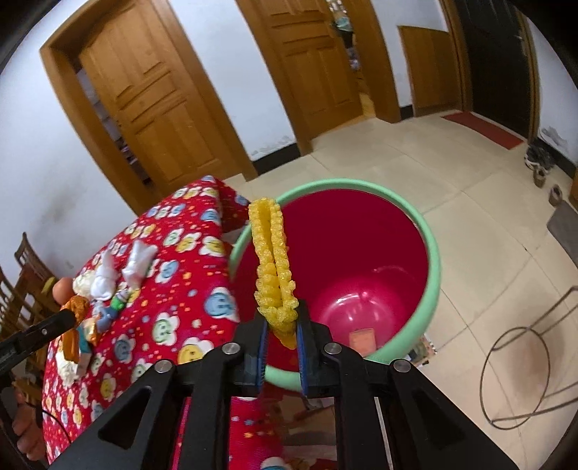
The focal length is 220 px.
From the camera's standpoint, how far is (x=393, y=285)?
356 mm

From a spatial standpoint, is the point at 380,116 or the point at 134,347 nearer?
the point at 134,347

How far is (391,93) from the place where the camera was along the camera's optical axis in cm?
136.4

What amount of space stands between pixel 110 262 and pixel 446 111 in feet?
8.69

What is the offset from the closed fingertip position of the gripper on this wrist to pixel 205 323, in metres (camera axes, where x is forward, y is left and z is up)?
(0.054, 0.072, -0.031)

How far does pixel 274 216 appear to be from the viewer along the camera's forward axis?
0.12 metres

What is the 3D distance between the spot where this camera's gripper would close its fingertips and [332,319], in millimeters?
318

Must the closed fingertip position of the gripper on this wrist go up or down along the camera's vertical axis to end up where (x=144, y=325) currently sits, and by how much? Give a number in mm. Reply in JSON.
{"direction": "down", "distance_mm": 52}

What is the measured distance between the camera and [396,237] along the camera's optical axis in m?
0.26

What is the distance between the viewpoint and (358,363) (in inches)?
2.63

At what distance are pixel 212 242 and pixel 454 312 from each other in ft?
2.39

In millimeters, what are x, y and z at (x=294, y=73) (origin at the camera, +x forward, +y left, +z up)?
(1329, -76, 1328)

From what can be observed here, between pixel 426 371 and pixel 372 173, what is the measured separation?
1052 mm

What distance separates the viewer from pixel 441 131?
1.26m

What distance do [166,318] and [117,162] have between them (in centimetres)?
167.0

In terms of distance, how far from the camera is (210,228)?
0.932 feet

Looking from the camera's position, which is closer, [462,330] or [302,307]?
[302,307]

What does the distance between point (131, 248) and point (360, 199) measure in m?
0.40

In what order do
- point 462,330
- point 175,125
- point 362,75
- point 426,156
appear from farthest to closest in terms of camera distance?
point 362,75 → point 175,125 → point 426,156 → point 462,330

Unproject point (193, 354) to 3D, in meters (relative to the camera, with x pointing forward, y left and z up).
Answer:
(0.164, 0.077, -0.091)

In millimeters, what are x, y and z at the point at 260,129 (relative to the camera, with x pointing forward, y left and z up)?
(1351, 160, 797)

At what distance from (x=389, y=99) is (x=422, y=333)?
198.4 centimetres

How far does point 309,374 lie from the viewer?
6.6cm

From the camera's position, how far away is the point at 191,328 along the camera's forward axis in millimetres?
183

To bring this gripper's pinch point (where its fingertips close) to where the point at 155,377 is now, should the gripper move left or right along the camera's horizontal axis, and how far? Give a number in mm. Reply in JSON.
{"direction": "left", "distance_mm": 44}

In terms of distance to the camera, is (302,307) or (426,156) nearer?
(302,307)

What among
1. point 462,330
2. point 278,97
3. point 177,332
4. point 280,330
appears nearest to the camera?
point 280,330
